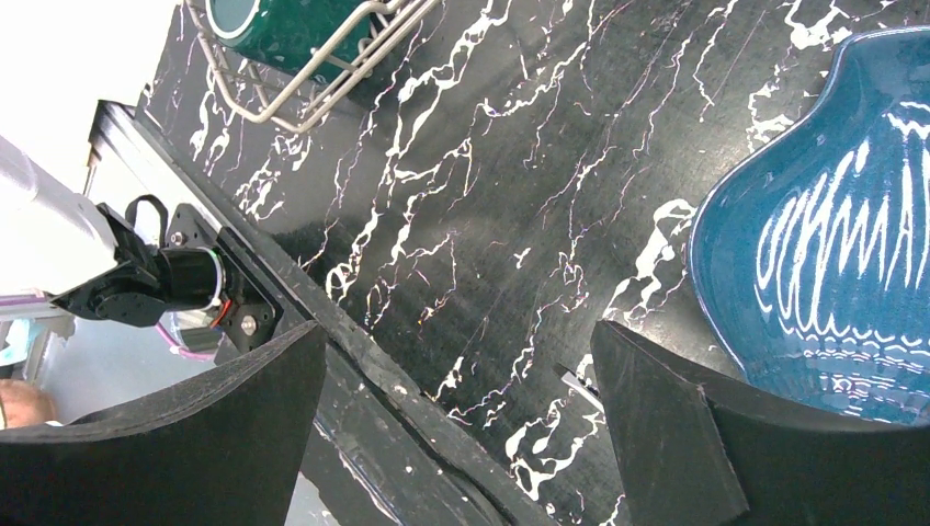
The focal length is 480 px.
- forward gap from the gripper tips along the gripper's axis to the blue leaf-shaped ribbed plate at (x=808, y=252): 7 centimeters
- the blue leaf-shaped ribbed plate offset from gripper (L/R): Right by 18 centimeters
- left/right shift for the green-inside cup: Left by 12 centimeters
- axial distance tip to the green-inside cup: 25 centimeters
